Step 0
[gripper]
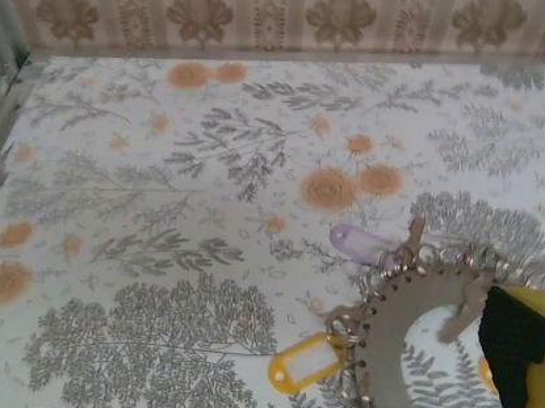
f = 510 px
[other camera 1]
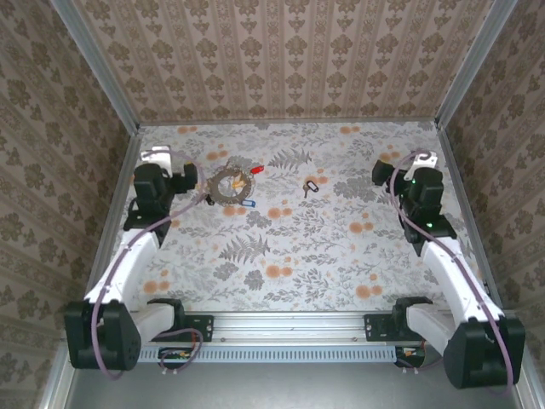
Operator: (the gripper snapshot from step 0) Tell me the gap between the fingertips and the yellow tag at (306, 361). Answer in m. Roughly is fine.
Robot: Around 0.24m, I'd say.
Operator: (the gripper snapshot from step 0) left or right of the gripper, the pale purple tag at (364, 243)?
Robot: right
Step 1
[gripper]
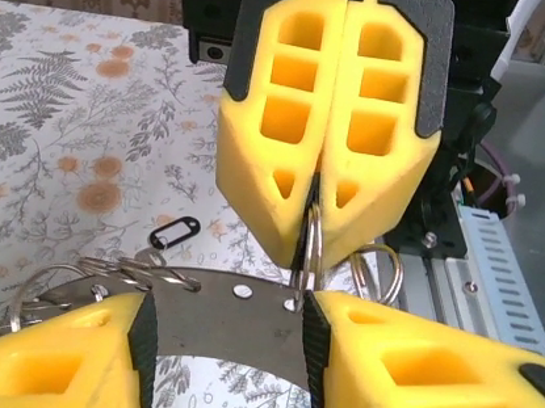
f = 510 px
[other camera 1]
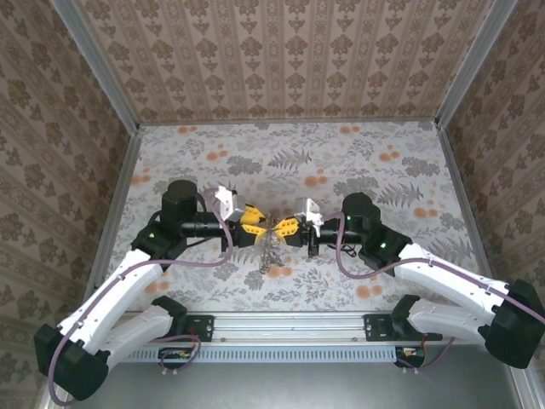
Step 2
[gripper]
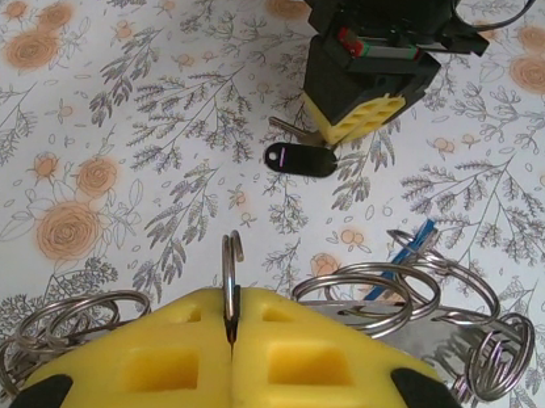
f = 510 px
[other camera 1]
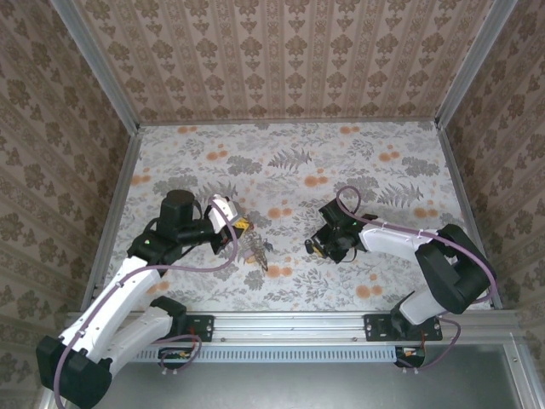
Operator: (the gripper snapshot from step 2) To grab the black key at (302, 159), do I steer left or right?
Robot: Right, I think.
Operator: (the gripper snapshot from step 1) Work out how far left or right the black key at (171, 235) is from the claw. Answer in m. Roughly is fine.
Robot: Roughly 0.05m left.
